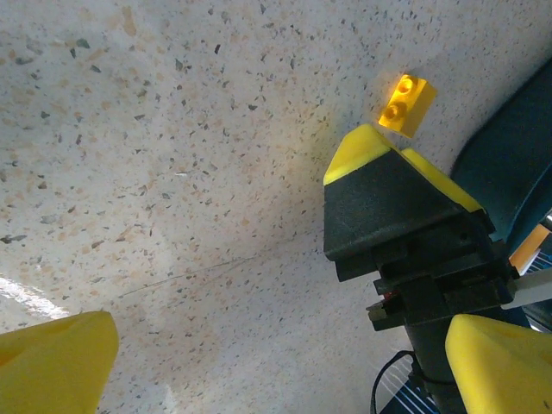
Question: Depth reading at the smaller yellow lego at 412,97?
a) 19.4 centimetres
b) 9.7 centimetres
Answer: a)

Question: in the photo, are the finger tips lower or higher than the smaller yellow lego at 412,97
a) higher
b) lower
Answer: b)

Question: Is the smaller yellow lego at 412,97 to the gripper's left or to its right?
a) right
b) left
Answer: a)

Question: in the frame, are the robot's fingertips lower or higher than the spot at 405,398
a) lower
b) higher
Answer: b)

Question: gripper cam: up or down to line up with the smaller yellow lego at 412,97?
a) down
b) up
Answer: b)

